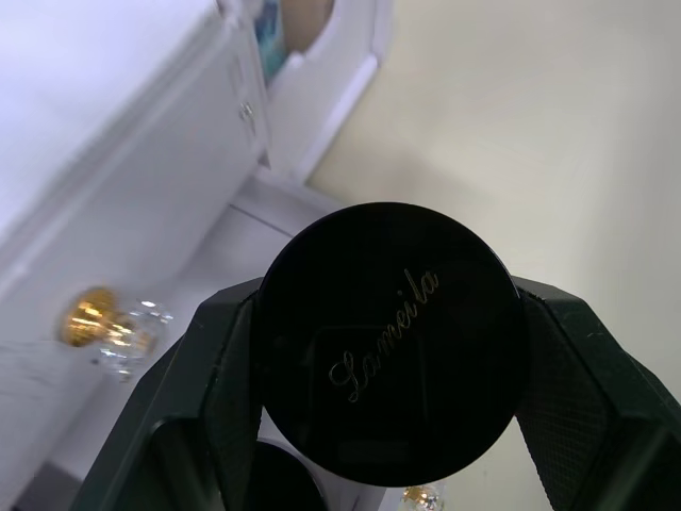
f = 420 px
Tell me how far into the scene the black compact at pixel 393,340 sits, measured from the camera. The camera is 7.8 cm from the black compact at pixel 393,340.
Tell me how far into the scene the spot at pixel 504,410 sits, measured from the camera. The camera is 7.6 cm from the spot at pixel 504,410.
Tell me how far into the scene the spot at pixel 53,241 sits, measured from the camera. The camera is 8.2 cm from the spot at pixel 53,241.
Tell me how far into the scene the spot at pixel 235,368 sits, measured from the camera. The camera is 6.7 cm from the spot at pixel 235,368.
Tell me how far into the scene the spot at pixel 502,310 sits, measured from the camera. The camera is 7.7 cm from the spot at pixel 502,310.
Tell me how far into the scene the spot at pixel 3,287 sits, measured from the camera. The camera is 7.6 cm from the spot at pixel 3,287.
